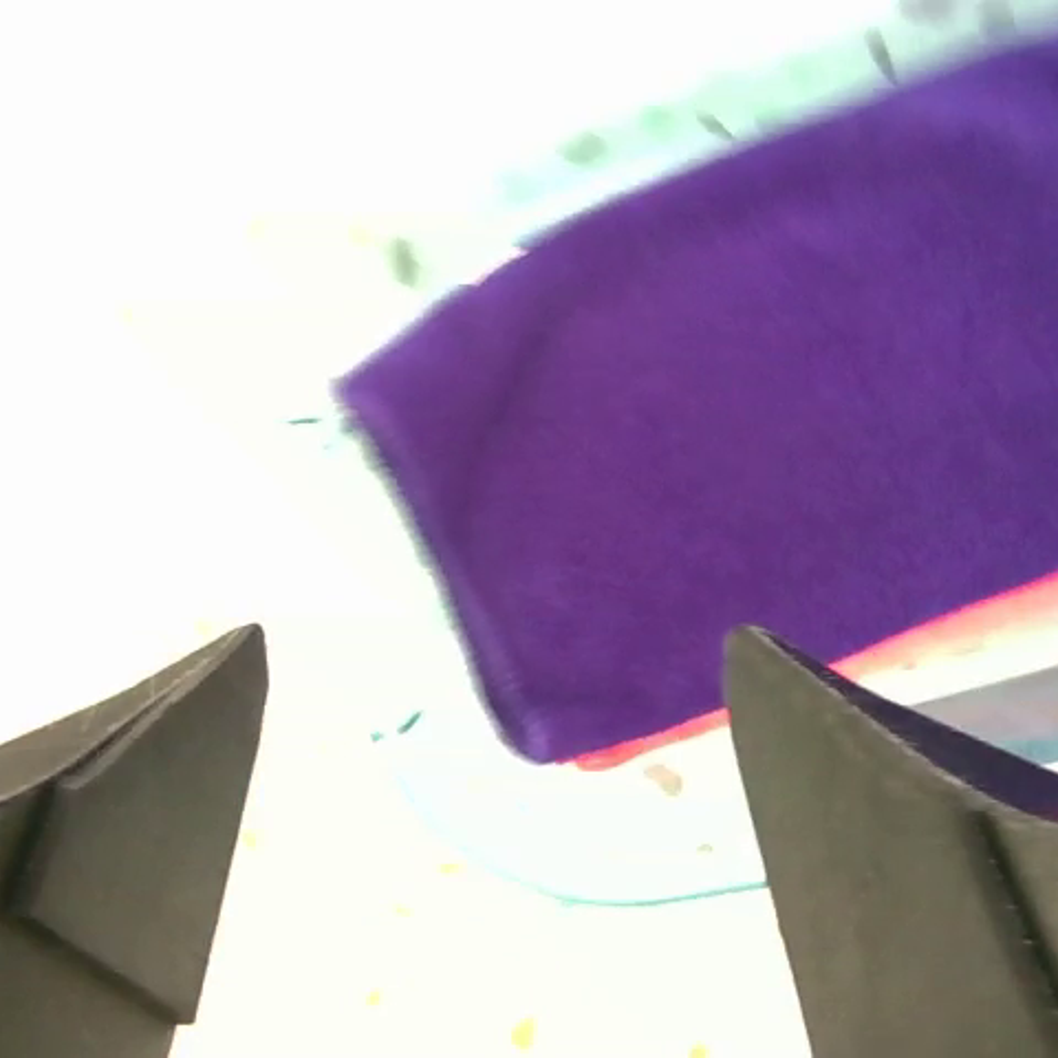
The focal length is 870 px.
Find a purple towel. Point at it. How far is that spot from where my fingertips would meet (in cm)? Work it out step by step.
Where the fingertips would meet: at (494, 646), depth ≈ 14.9 cm
Purple towel: at (849, 380), depth ≈ 29.5 cm
Forward = object depth − fingertip depth = 29.5 − 14.9 = 14.6 cm
Right of the fingertips ≈ 12.0 cm
Down from the fingertips ≈ -7.3 cm
Total distance = √(forward² + right² + down²) = √(14.6² + 12.0² + (-7.3)²) = 20.3 cm
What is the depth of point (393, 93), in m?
0.318
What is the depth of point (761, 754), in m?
0.133
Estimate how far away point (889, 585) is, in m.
0.301
